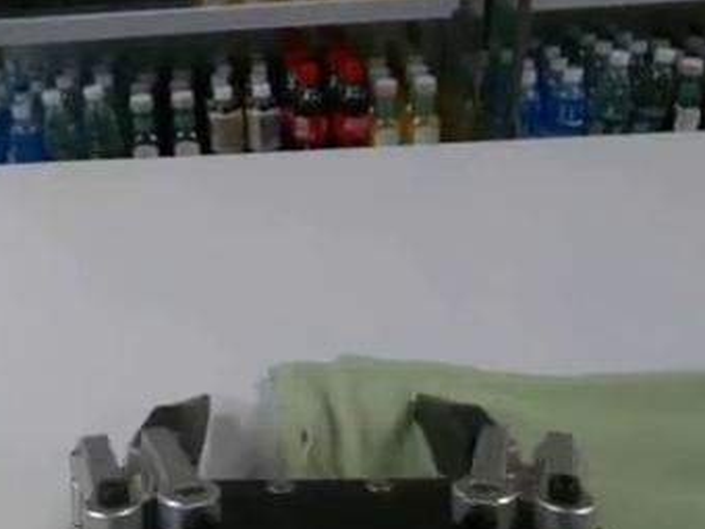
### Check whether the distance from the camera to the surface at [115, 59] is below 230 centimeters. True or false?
true

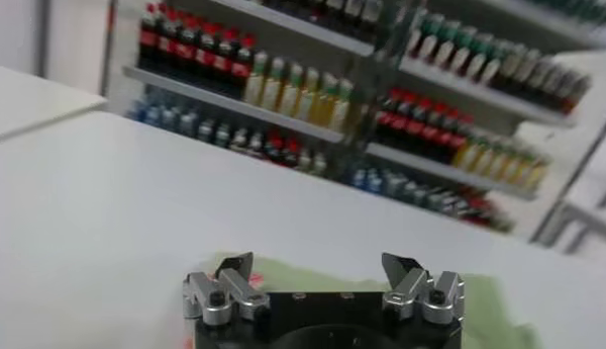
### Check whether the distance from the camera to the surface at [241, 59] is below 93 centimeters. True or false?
false

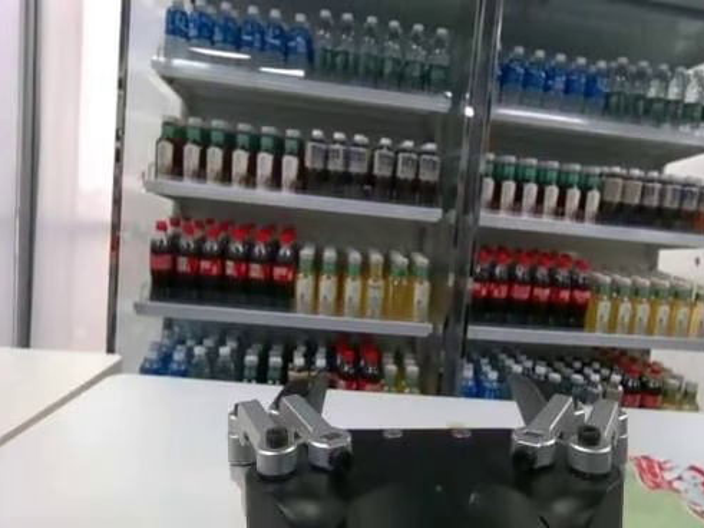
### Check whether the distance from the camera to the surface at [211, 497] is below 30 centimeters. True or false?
false

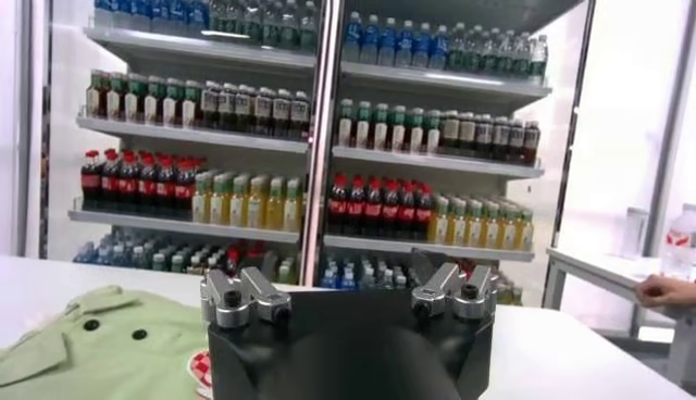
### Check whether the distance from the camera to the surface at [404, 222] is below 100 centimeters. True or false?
false

